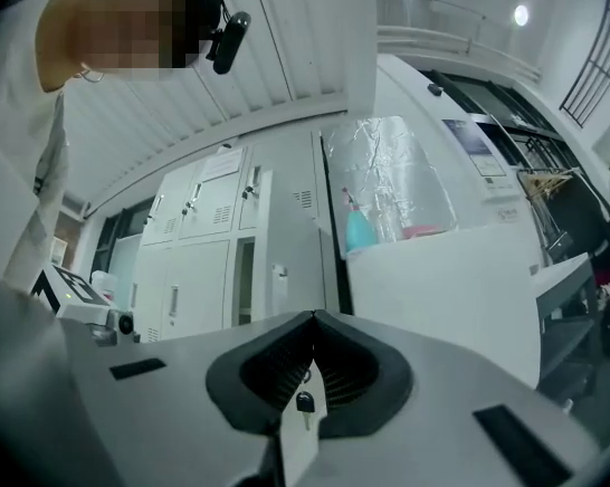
The scene depth at the surface at [301, 145] is 59 centimeters.
The distance between the lens and the surface at [316, 88] is 119 centimeters.
The distance between the lens and the surface at [422, 295] is 31 centimeters.
The distance from the camera to the surface at [329, 260] is 43 centimeters.
